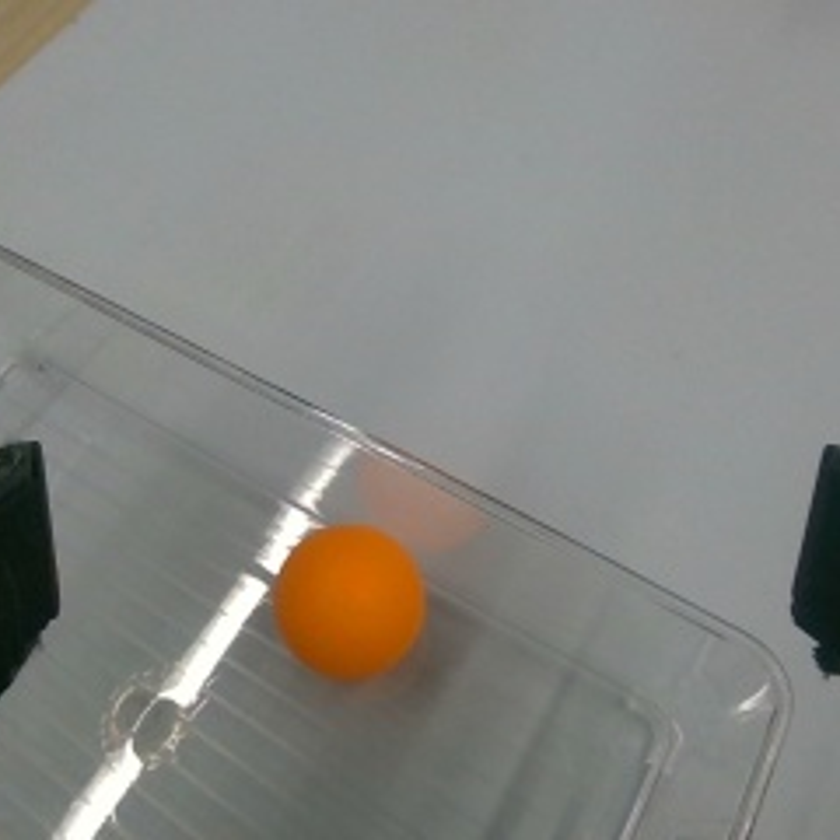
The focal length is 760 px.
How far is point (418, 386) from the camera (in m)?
0.262
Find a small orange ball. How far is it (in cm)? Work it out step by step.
Location: (348, 586)
Edges: (283, 568), (418, 636)
Apparent size = √((418 - 283)² + (636 - 568)²) = 151 px
Real size ≈ 3.8 cm
Distance = focal length × real size / apparent size = 760 × 3.8 / 151 = 19.1 cm
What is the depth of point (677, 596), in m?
0.217
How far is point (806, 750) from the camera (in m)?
0.197
